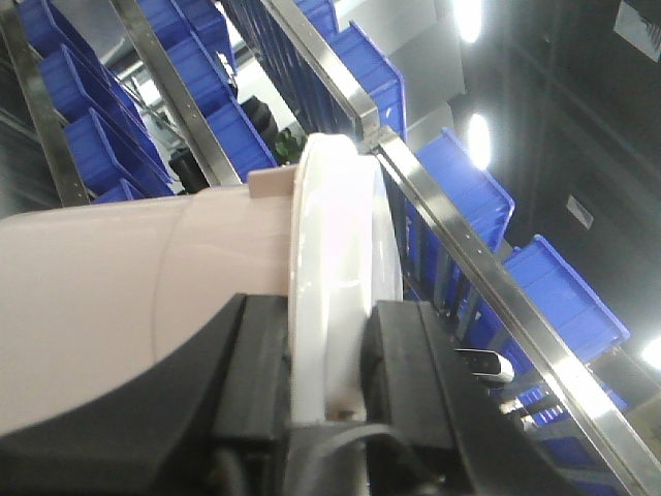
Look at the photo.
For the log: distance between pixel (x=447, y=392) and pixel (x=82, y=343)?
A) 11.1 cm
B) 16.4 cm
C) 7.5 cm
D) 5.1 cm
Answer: A
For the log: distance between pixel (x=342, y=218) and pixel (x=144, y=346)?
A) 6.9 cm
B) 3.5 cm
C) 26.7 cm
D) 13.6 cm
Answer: A
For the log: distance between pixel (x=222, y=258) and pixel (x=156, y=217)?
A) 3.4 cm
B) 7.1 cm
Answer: A
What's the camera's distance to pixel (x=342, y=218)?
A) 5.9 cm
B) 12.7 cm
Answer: B
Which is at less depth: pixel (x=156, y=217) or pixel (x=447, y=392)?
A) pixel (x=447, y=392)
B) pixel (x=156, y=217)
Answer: A
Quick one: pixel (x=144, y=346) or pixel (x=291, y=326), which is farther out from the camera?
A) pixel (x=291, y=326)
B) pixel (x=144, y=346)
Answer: B
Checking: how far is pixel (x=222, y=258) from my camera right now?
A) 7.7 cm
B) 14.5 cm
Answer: B
